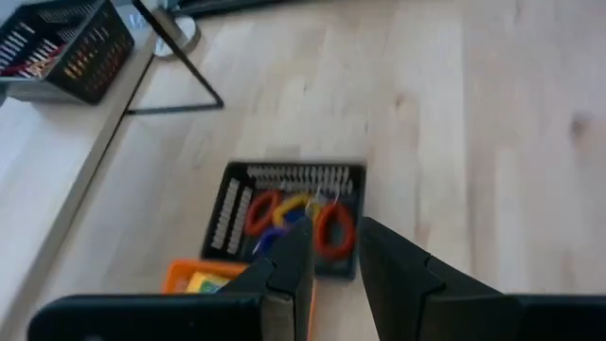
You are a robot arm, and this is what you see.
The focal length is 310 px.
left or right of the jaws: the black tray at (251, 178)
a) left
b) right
a
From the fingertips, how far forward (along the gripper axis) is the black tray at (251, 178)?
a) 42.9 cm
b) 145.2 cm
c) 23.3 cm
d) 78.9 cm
c
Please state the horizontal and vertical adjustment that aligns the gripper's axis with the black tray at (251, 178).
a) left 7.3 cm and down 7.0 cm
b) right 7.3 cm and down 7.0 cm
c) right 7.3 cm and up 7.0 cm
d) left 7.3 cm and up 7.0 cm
a
